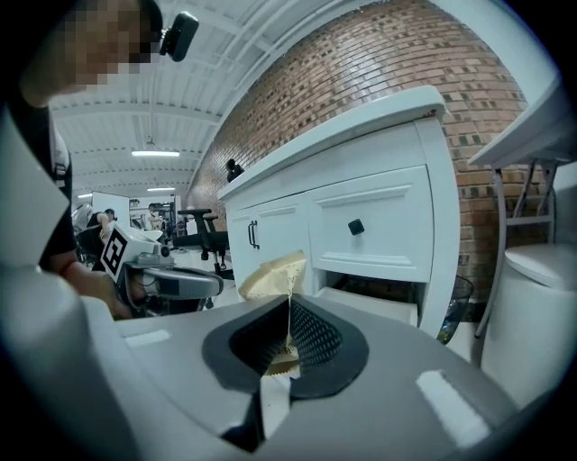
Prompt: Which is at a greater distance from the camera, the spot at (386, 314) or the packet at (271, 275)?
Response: The spot at (386, 314).

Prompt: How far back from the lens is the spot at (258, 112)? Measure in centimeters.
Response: 118.0cm.

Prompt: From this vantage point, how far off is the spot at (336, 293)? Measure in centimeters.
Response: 37.3cm.

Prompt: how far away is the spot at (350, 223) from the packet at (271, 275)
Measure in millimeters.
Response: 222mm.

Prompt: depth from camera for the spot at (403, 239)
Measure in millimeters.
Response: 212mm.

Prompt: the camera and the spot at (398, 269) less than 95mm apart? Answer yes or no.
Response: No.

